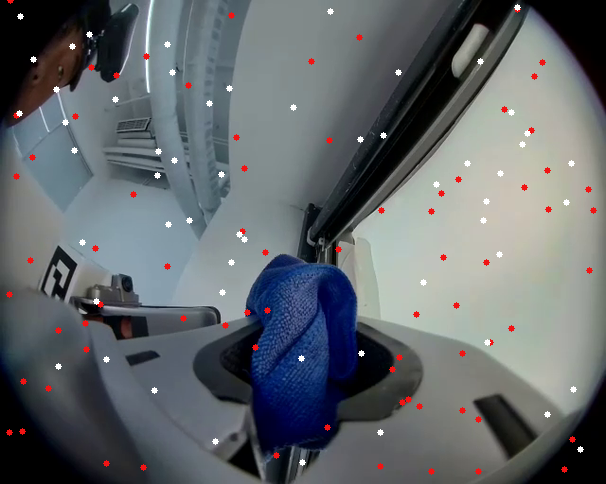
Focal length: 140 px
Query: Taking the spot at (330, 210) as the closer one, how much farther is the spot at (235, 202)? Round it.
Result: 14 centimeters
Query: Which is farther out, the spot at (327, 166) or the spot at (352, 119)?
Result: the spot at (327, 166)
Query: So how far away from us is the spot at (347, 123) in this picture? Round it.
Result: 23 centimeters
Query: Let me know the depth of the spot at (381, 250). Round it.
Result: 24 centimeters
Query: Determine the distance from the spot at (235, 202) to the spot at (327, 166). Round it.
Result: 28 centimeters
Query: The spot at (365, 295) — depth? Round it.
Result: 25 centimeters
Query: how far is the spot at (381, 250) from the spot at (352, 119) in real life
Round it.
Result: 26 centimeters
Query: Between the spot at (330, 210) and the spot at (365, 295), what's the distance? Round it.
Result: 17 centimeters
